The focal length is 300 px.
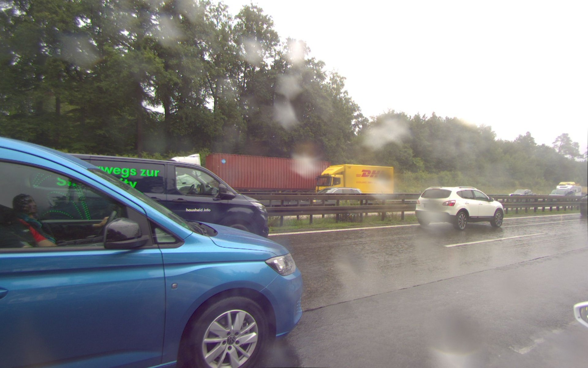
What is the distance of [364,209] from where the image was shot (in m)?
13.1

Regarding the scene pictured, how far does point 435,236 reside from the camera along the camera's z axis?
11297 mm

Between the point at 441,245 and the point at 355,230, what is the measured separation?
3470 mm

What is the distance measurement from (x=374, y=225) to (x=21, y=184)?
1112 cm

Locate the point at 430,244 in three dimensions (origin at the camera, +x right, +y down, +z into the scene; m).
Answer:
(5.02, 2.10, 11.27)

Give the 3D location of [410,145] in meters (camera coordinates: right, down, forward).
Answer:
(28.42, -9.75, 75.29)

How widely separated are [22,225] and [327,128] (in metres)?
61.2

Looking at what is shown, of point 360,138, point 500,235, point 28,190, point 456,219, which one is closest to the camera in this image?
point 28,190

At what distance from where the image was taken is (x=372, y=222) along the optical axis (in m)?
12.9

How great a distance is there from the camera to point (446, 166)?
3058 inches

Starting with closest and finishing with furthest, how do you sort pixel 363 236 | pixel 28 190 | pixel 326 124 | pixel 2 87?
pixel 28 190, pixel 363 236, pixel 2 87, pixel 326 124

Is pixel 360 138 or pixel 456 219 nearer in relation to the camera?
pixel 456 219

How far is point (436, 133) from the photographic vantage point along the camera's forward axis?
78838mm

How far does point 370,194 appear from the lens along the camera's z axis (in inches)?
532

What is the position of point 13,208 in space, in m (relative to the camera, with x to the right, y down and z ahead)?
(-1.55, 0.11, 1.65)

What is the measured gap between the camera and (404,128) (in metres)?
73.6

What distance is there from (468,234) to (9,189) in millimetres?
13115

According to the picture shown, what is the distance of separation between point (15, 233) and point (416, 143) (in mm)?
79791

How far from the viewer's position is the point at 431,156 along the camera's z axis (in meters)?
78.2

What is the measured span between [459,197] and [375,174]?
1767cm

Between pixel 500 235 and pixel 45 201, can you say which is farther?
pixel 500 235

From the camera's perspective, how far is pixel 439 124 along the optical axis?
79.2 meters

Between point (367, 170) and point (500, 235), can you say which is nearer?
point (500, 235)
